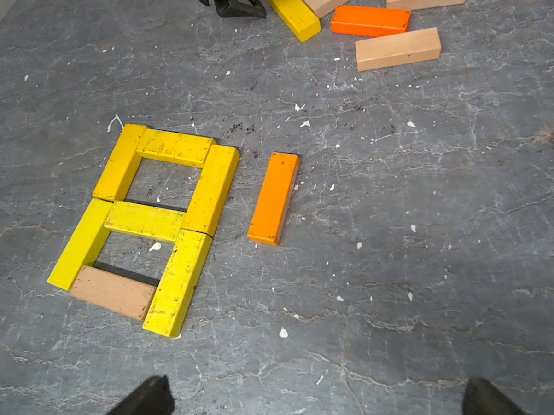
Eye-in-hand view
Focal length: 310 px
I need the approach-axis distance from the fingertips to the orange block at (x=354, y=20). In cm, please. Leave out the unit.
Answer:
36.1
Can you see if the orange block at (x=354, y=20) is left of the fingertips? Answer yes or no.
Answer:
no
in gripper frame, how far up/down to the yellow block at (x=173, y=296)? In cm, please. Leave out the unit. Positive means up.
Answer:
-9.8
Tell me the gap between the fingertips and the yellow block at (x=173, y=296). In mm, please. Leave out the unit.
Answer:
228
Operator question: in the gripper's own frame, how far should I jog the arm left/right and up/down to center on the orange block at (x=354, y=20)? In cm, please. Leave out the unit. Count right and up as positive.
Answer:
[3.5, 11.7]
